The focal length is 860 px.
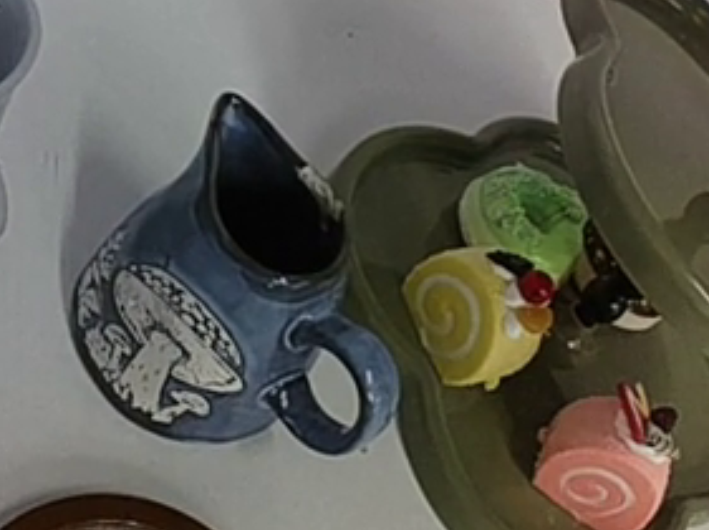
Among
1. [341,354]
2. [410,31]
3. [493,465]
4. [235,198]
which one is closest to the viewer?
[341,354]

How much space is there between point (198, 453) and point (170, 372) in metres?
0.04

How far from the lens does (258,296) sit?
260 mm

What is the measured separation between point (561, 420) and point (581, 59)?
5.85 inches

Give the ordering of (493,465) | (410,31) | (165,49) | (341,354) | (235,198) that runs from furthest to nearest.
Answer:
(410,31) → (165,49) → (493,465) → (235,198) → (341,354)

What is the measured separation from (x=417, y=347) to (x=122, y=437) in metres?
0.14

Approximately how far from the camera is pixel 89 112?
36.6 cm

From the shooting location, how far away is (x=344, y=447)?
0.28 metres

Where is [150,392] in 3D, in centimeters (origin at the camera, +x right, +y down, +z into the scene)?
(-6.9, 4.4, 28.8)

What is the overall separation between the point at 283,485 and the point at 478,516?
0.259ft

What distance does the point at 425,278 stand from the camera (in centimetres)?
37.8

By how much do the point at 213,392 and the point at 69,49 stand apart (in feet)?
0.64

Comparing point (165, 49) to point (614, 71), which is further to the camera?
point (165, 49)

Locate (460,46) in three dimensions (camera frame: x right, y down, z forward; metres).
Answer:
(0.070, -0.140, 0.540)

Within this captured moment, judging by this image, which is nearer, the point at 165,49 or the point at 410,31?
the point at 165,49

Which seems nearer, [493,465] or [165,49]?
[493,465]

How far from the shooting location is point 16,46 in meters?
0.25

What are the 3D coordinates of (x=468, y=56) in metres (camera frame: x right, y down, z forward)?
(0.074, -0.132, 0.537)

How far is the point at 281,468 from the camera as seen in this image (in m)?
0.32

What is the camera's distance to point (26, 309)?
0.30 m

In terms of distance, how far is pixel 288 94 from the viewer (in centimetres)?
43.5

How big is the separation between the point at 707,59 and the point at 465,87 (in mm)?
163

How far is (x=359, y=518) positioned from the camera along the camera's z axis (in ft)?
1.06
